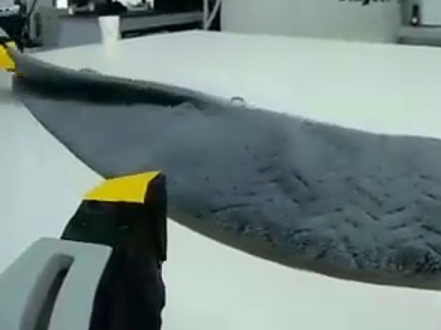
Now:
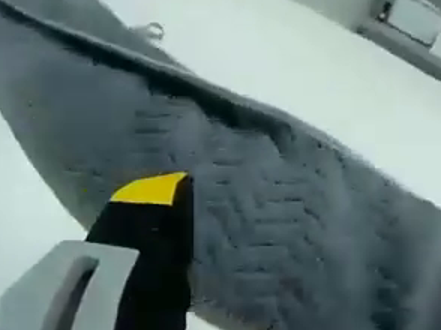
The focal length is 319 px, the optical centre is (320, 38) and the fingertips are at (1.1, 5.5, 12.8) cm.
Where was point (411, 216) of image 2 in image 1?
out of view
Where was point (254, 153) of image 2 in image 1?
[360, 155]
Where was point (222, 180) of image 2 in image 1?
[346, 179]
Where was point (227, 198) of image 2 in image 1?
[354, 189]
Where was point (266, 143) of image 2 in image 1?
[366, 145]
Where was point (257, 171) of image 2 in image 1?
[368, 165]
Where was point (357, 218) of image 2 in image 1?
out of view
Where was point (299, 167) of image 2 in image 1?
[400, 152]
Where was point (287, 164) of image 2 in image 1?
[389, 151]
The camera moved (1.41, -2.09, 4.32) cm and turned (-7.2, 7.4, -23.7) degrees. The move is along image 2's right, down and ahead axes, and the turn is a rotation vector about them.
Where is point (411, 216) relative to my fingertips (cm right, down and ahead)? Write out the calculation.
Same point in image 1: out of view, so can't triangulate
Depth by eye ≈ 20.1 cm
Right of the camera ≈ 6.7 cm
Down from the camera ≈ 13.1 cm
Offset = (right, down, depth) − fingertips = (6.7, 13.1, 20.1) − (1.1, 5.5, 12.8) = (5.6, 7.6, 7.3) cm
Is that point where the fingertips would close? no
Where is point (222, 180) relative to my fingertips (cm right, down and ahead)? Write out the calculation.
Same point in image 1: (346, 179)
Lens distortion: too large to triangulate
Depth by eye ≈ 17.4 cm
Right of the camera ≈ -5.9 cm
Down from the camera ≈ 8.6 cm
Offset = (right, down, depth) − fingertips = (-5.9, 8.6, 17.4) − (1.1, 5.5, 12.8) = (-7.0, 3.1, 4.6) cm
Is that point where the fingertips would close? no
